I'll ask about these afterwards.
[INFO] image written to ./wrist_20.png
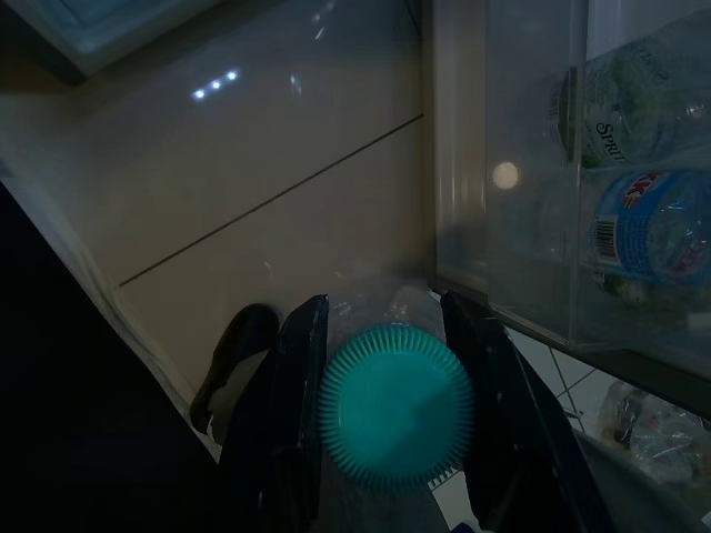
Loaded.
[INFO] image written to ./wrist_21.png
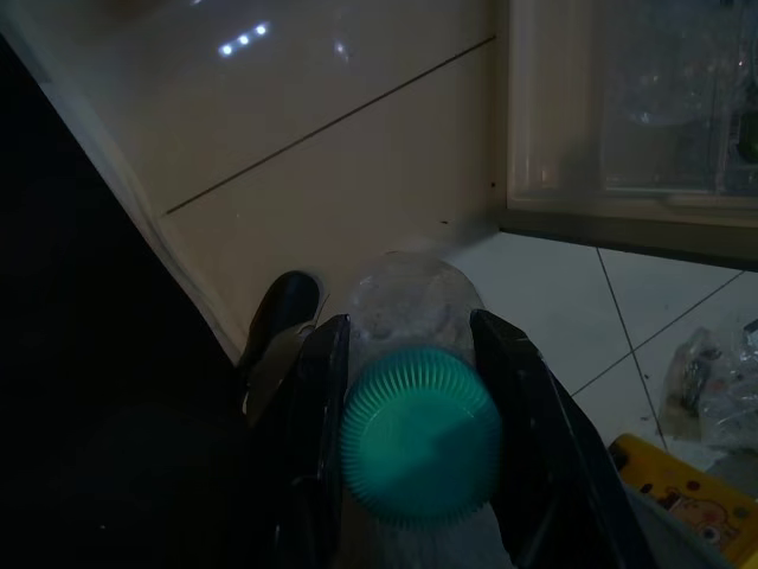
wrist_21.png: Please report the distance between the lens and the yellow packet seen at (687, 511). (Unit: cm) 72.5
